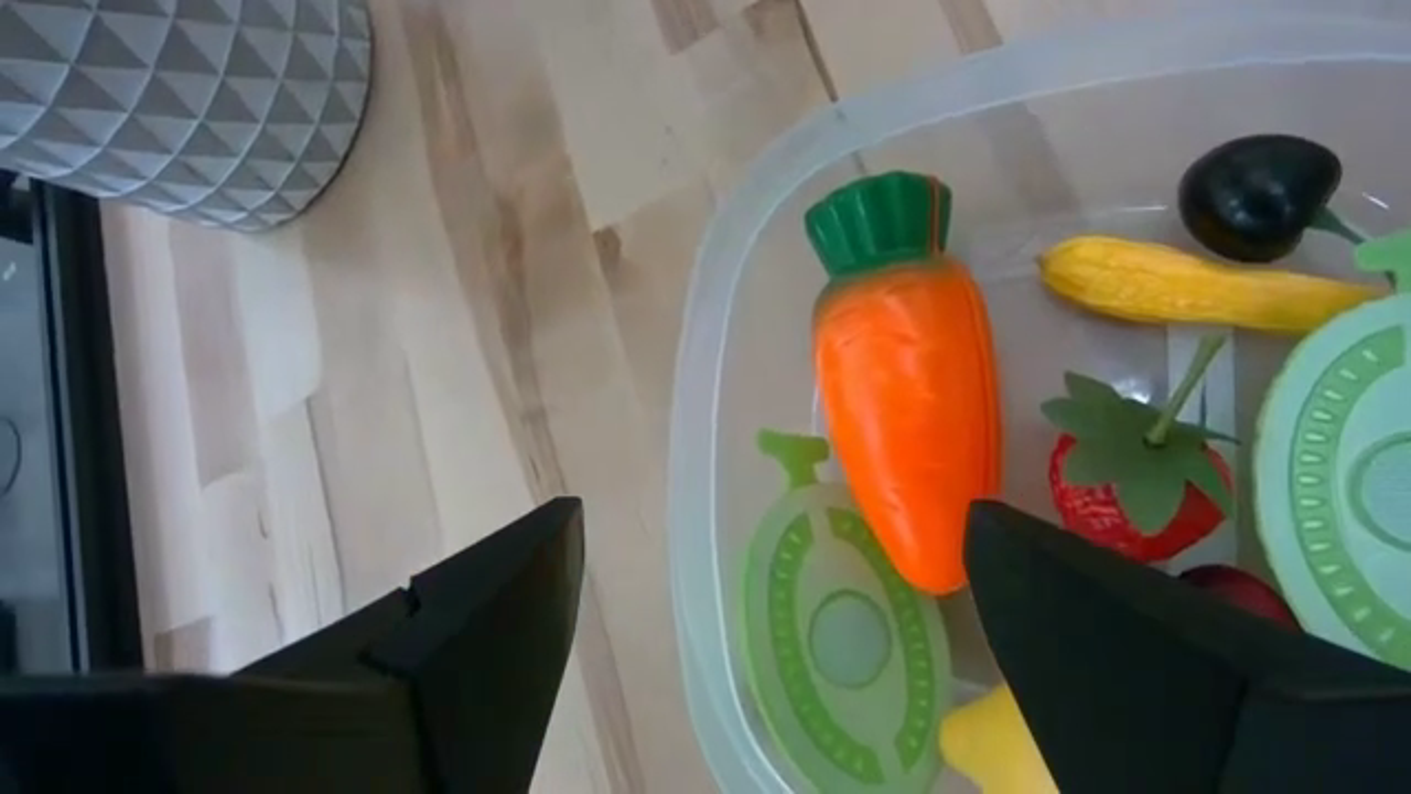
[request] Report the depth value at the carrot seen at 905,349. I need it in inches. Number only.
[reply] 6.3
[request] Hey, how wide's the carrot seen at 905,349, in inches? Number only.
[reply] 1.5
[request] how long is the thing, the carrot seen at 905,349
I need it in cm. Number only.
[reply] 9.7
